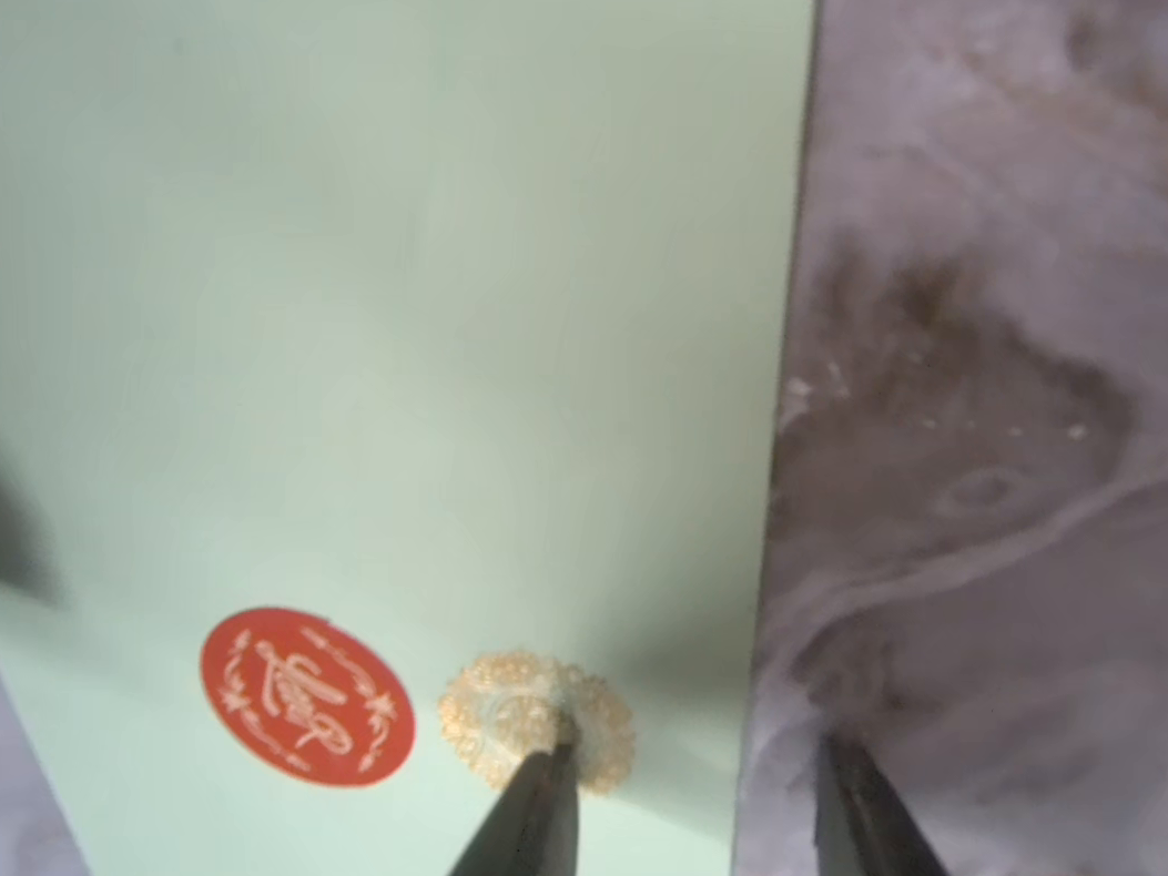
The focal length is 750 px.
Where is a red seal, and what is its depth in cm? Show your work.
Position in the image: (308, 695)
Edges: (210, 633), (403, 762)
Span in the image = √((403 - 210)² + (762 - 633)²) = 232 px
Physical span ≈ 3.0 cm
Depth = focal length · physical span / span in the image = 750 · 3.0 / 232 = 9.7 cm
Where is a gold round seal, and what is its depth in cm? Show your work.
Position in the image: (516, 701)
Edges: (440, 715), (631, 726)
Span in the image = √((631 - 440)² + (726 - 715)²) = 191 px
Physical span ≈ 2.6 cm
Depth = focal length · physical span / span in the image = 750 · 2.6 / 191 = 10.2 cm
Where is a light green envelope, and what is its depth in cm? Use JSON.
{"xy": [264, 44], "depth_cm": 6.7}
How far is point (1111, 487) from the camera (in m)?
0.07
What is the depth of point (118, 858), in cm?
12.5
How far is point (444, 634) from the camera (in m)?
0.09
